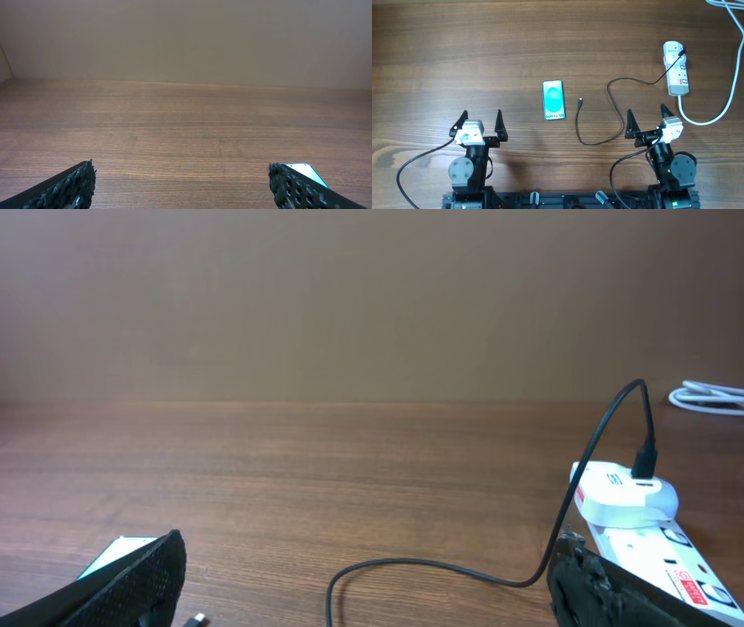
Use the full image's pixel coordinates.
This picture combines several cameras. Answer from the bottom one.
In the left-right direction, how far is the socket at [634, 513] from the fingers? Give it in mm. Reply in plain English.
Measured sideways from the fingers, the position of the socket at [634, 513] is 212 mm right.

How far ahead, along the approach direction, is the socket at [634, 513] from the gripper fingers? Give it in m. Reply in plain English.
The gripper's remaining advance to be level with the socket at [634, 513] is 0.170 m.

